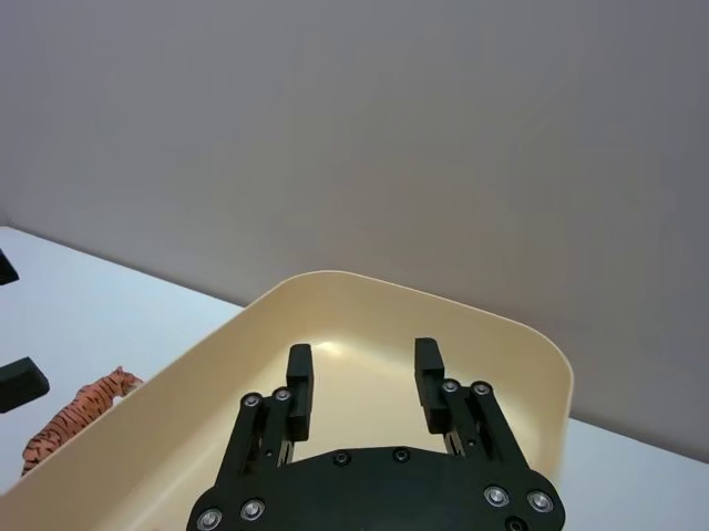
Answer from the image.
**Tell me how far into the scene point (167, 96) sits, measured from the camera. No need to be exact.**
384 mm

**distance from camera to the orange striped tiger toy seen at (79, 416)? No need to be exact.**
305 mm

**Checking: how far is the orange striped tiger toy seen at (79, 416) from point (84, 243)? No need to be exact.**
365 mm

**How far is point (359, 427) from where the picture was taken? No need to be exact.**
344 mm

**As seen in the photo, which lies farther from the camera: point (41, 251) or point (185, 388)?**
Point (41, 251)

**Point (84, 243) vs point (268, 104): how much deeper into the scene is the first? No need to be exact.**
255 mm

